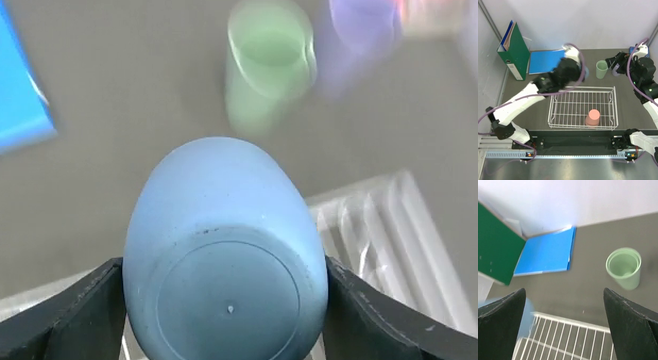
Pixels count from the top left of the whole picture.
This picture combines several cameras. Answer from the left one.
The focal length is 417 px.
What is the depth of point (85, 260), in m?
0.47
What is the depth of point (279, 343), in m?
0.11
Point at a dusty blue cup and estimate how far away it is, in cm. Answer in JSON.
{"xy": [225, 267], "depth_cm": 10.6}
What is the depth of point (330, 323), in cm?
12.2
